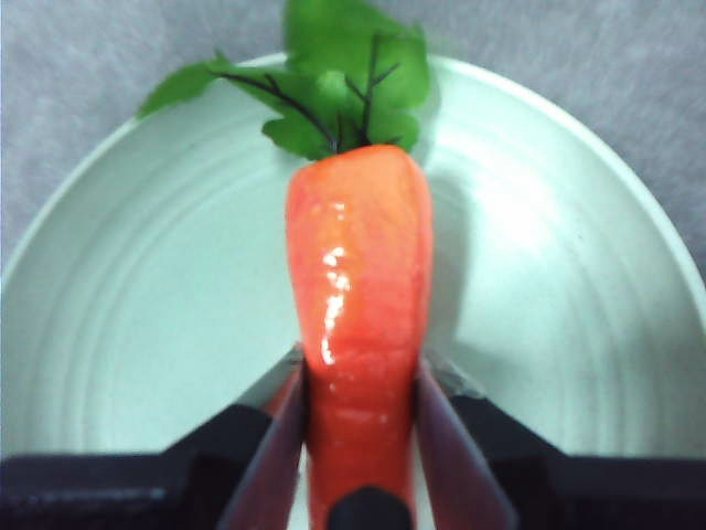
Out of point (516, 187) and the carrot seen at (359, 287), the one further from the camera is point (516, 187).
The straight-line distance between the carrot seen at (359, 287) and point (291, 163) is 73 mm.
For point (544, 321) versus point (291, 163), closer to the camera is point (544, 321).
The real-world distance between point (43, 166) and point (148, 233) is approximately 63 mm.
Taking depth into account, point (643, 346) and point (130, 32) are 223 mm apart.
